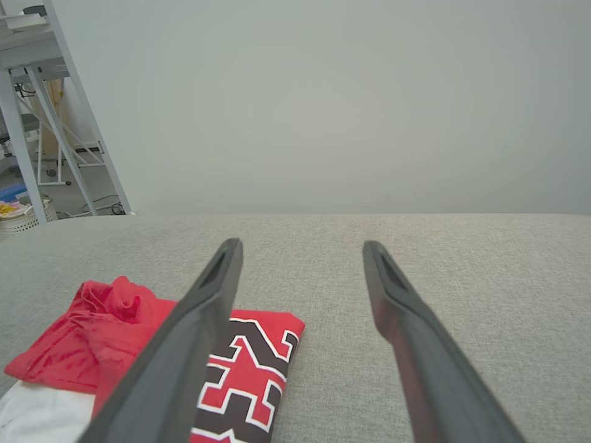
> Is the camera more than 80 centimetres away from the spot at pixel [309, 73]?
no
